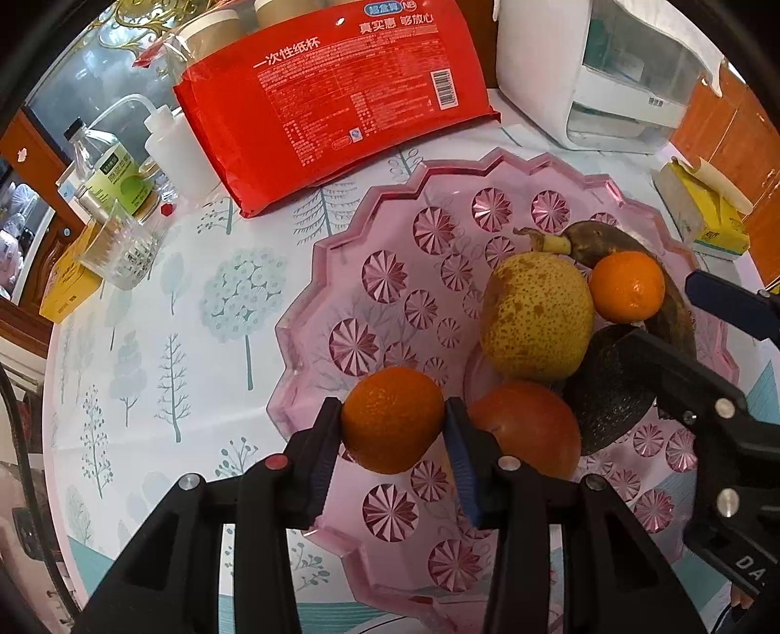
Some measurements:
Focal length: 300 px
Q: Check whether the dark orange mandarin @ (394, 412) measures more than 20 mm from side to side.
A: Yes.
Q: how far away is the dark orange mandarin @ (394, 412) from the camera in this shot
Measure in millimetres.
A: 101 mm.
